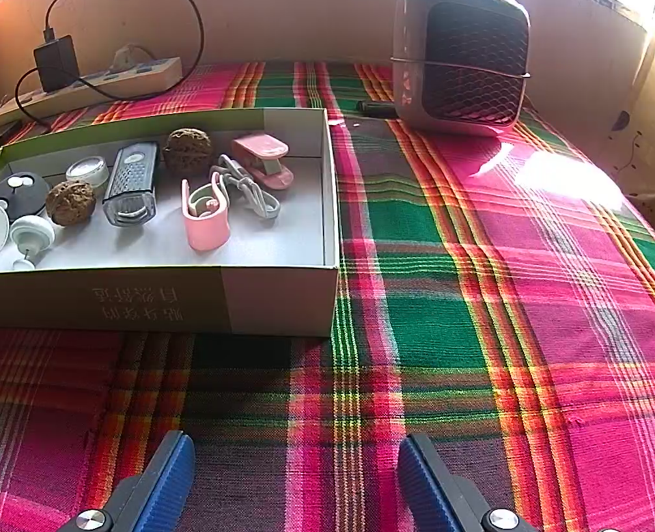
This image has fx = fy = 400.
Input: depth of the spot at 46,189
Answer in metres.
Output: 0.211
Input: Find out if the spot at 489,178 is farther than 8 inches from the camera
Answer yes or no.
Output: yes
